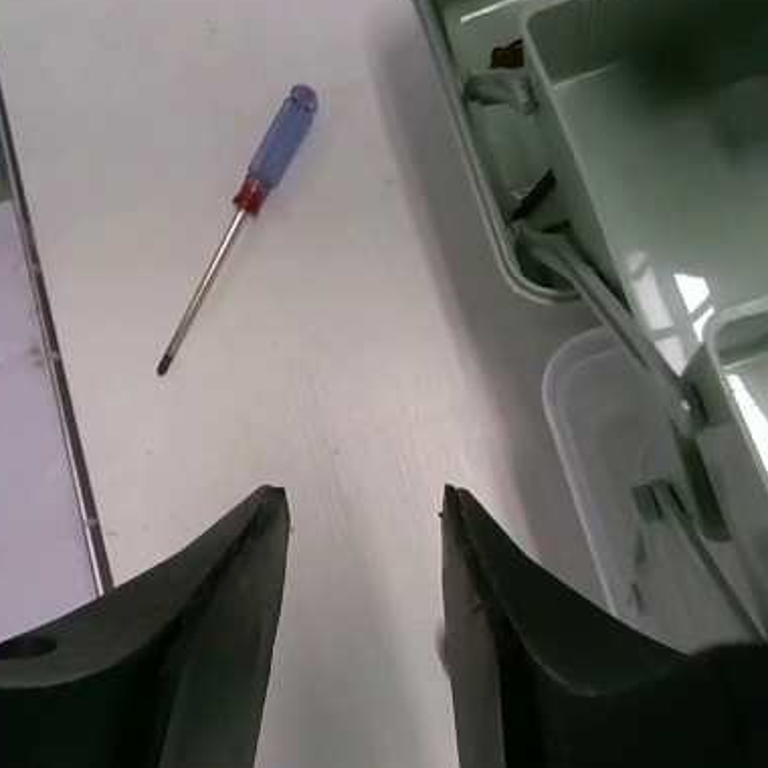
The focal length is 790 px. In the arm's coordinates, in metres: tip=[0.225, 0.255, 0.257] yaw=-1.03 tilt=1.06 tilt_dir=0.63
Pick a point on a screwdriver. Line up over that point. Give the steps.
Screwdriver: at (290, 124)
Spot straight below the gripper: (463, 536)
Offset right in the picture ≈ -0.089 m
Offset up in the picture ≈ 0.218 m
Picture right, in the arm's axes = (cos(yaw), sin(yaw)) = (cos(-1.03), sin(-1.03)) = (0.515, -0.857)
Picture up, in the arm's axes = (-sin(yaw), cos(yaw)) = (0.857, 0.515)
Move = offset right × picture right + offset up × picture up = -0.089 × (0.515, -0.857) + 0.218 × (0.857, 0.515) = (0.141, 0.189) m
New position = tip + move = (0.225, 0.255) + (0.141, 0.189) = (0.366, 0.444) m
Length of the move = √(0.141² + 0.189²) = 0.236 m
Lined up already (within 0.02 m)? 0.236 ≥ 0.02, so no
